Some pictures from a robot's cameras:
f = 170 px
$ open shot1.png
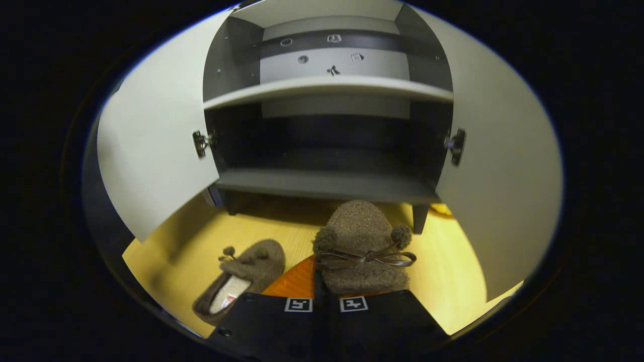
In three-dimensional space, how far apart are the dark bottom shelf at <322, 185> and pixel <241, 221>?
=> 249 millimetres.
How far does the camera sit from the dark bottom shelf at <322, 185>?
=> 275 millimetres.
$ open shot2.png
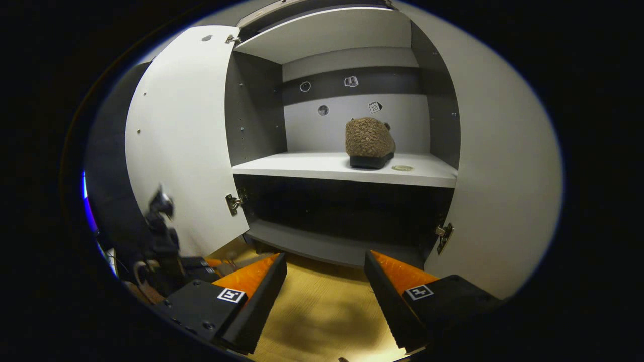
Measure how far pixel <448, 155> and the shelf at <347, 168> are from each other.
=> 210 millimetres.
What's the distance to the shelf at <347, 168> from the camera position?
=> 257 millimetres.
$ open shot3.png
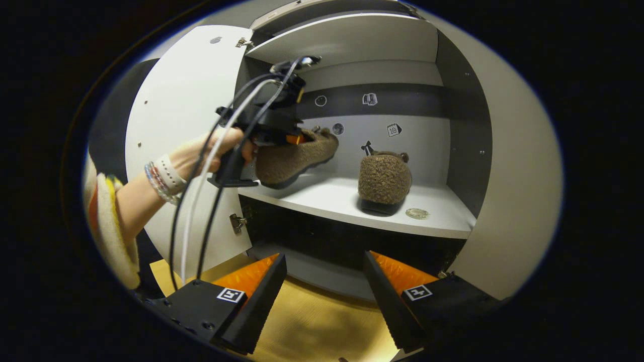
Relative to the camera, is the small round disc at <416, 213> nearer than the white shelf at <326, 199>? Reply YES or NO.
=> YES.
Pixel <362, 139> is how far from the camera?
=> 439 millimetres.
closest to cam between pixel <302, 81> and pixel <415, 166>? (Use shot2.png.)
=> Pixel <415, 166>.
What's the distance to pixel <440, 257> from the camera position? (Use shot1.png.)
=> 223 millimetres.
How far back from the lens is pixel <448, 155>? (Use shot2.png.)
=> 237 millimetres.
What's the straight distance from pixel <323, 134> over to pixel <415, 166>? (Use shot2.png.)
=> 345 millimetres.
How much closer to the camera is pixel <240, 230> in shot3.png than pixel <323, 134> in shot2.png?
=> 151 millimetres.
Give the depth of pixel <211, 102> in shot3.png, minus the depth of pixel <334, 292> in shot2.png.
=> -68 millimetres.
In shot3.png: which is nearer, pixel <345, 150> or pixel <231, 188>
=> Pixel <231, 188>.
